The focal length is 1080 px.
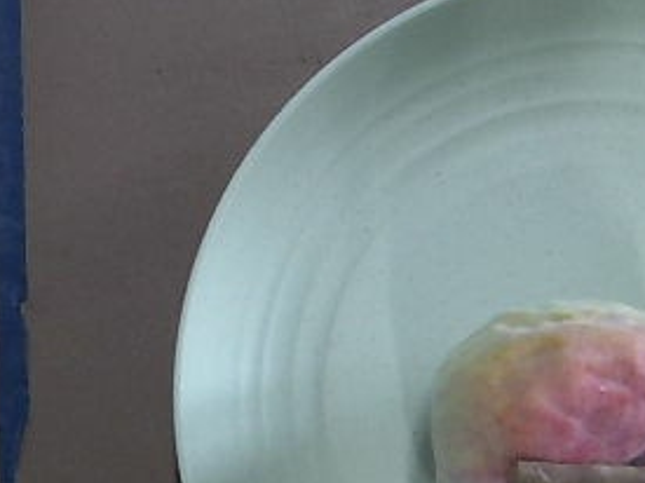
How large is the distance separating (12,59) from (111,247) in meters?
0.07

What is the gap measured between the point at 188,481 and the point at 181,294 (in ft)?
0.20

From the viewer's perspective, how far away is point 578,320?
255 millimetres

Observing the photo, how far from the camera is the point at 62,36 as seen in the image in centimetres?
32.7

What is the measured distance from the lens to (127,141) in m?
0.32

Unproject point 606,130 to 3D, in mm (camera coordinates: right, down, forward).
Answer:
(79, -31, 320)

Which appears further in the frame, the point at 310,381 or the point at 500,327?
the point at 310,381

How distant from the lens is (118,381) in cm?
31.3

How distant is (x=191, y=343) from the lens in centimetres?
28.9

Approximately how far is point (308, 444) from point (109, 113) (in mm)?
115

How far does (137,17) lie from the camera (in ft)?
1.08

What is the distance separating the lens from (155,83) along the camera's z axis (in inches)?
12.80

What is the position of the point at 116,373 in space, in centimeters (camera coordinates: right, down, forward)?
(-6.1, 3.9, 31.3)

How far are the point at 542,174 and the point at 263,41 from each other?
9.0 cm

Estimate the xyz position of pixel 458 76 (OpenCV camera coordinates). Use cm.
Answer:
(3.7, -4.6, 31.4)

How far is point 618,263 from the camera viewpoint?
316mm

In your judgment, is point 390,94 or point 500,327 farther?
point 390,94

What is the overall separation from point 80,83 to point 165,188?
0.04 metres

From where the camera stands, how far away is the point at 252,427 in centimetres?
29.8

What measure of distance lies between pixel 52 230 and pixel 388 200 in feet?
0.33
